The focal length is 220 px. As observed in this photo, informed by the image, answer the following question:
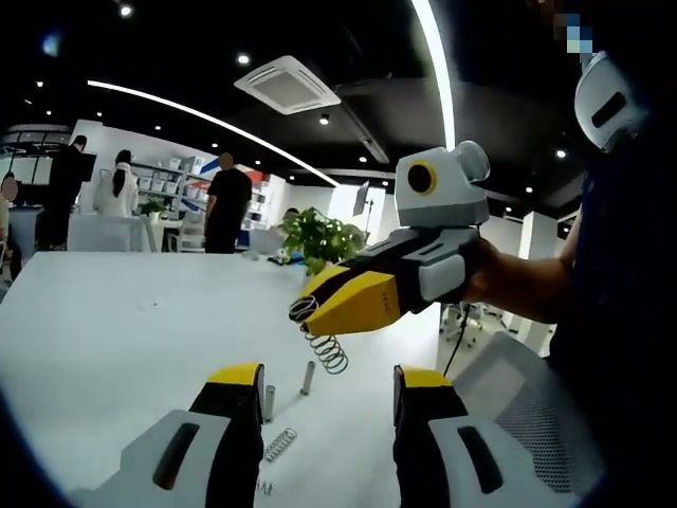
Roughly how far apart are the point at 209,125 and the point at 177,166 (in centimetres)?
120.4

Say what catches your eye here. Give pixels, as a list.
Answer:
- spring (330, 351)

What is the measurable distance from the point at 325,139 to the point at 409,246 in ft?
16.23

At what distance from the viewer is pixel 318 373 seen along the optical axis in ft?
1.18

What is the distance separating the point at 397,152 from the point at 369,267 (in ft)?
15.76

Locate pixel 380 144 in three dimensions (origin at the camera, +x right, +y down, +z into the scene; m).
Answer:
(0.876, -2.343, 3.953)

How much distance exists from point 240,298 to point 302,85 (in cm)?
237.6

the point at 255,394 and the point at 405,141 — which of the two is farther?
the point at 405,141

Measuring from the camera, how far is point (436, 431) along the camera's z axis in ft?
0.16

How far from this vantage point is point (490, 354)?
272 mm

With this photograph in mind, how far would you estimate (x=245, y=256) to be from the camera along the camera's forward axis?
1329mm

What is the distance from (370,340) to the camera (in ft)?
1.79

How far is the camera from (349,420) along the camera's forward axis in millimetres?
253

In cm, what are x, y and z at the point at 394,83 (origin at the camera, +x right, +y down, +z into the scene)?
(71.7, -222.2, 204.6)

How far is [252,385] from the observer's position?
8.2 cm

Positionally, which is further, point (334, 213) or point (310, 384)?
point (334, 213)

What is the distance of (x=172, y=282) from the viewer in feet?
1.91

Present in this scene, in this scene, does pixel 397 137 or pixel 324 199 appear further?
pixel 324 199
